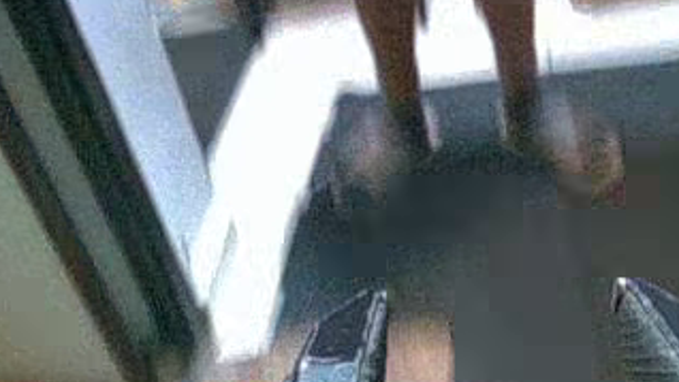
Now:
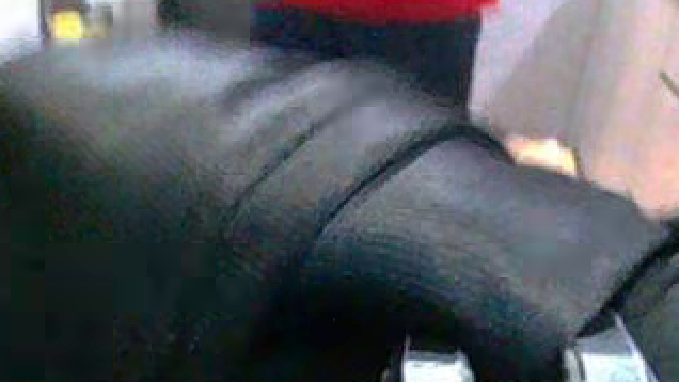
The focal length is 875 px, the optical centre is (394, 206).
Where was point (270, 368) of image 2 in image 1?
out of view
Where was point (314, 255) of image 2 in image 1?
out of view
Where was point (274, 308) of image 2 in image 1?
moved
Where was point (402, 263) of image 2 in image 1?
out of view
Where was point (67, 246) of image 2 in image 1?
out of view
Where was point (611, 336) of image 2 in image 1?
on the gripper
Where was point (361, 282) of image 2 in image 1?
out of view
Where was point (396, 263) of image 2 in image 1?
out of view
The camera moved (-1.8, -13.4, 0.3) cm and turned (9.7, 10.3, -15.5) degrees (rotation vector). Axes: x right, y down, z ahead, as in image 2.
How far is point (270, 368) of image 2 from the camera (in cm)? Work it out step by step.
Match in image 1: out of view, so can't triangulate
Depth: about 10.3 cm
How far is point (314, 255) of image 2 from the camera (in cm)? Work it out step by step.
Match in image 1: out of view, so can't triangulate
Depth: about 10.0 cm
